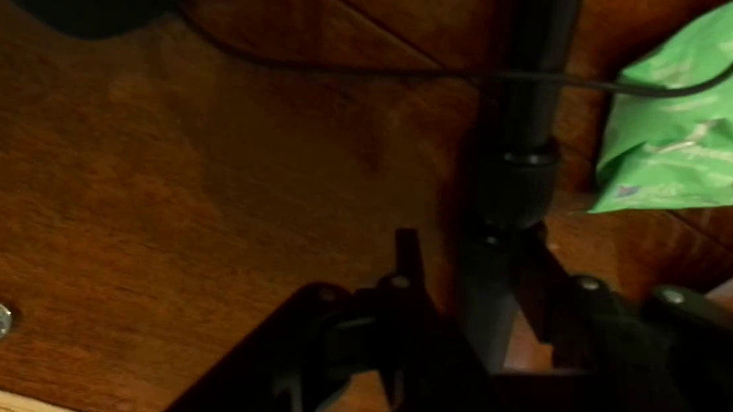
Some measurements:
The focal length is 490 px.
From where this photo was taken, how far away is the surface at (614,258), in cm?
about 24cm
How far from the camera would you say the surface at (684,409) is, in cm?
about 7cm
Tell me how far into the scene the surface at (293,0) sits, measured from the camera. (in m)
about 0.15m
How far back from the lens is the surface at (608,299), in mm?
about 118mm
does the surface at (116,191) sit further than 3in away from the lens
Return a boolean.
true
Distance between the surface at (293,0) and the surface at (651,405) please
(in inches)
about 6in
